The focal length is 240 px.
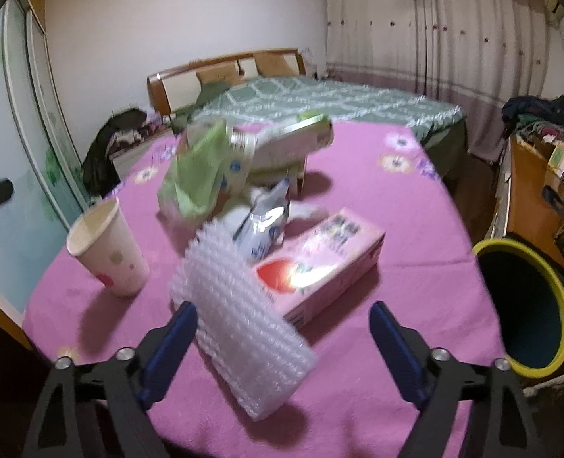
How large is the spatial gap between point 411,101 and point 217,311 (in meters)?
2.085

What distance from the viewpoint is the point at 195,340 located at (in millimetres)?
175

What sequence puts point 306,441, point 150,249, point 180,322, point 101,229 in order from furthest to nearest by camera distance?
point 150,249, point 101,229, point 306,441, point 180,322

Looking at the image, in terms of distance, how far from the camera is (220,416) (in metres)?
0.127

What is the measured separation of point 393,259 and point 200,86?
2.516 m

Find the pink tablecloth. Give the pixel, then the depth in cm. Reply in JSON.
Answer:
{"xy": [384, 203], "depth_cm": 28.8}

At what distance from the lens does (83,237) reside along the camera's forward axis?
187 mm

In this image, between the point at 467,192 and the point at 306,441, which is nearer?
the point at 306,441

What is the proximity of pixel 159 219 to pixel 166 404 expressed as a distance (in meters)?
0.249

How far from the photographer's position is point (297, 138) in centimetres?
29.3

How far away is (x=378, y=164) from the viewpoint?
36.4 centimetres

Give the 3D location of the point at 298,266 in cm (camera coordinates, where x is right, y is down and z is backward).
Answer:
(1.2, 2.7, -17.4)

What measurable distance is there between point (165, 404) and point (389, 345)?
0.164 m

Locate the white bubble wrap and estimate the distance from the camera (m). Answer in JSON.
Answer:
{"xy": [241, 322], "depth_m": 0.135}

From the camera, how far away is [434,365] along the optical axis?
2.31 inches

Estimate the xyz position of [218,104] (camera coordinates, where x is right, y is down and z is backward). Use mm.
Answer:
(-522, -1039, -1784)

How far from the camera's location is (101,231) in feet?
0.540

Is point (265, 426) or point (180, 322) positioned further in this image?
point (265, 426)

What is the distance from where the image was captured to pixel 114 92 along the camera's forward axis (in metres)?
1.585
